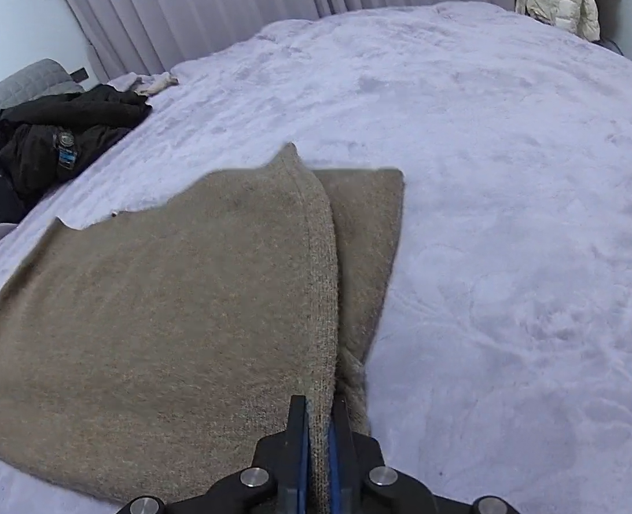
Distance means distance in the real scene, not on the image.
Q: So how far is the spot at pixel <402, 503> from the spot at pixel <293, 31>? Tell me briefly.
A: ~1354 millimeters
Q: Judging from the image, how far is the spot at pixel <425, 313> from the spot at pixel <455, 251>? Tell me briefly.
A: Around 44 millimeters.
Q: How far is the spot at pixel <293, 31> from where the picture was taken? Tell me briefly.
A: Its depth is about 1094 millimeters.
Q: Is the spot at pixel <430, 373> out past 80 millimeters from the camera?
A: yep
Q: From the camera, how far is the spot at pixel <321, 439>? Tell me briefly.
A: 112 millimeters or so.
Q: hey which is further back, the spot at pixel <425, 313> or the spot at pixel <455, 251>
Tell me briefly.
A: The spot at pixel <455, 251>, it's more distant.
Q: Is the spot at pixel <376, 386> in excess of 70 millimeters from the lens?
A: yep
